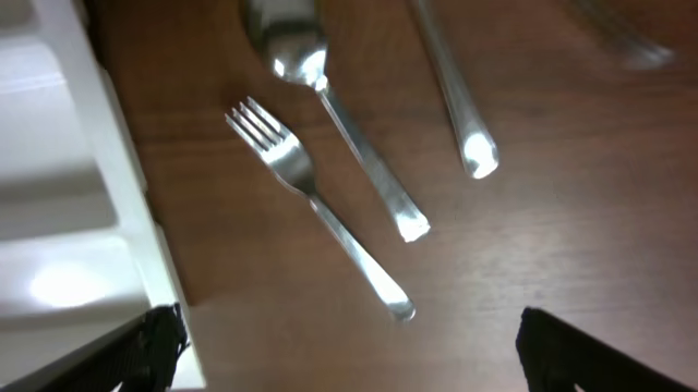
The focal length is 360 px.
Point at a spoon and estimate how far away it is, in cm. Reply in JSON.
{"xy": [281, 23], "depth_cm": 20.7}
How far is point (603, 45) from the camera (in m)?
0.206
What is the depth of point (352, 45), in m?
0.210
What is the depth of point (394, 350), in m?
0.283
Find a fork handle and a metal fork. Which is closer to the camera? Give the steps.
Fork handle: at (390, 294), depth: about 26.6 cm
Metal fork: at (275, 143), depth: about 23.1 cm
Compare the depths: 23.1 < 26.6
Closer: metal fork
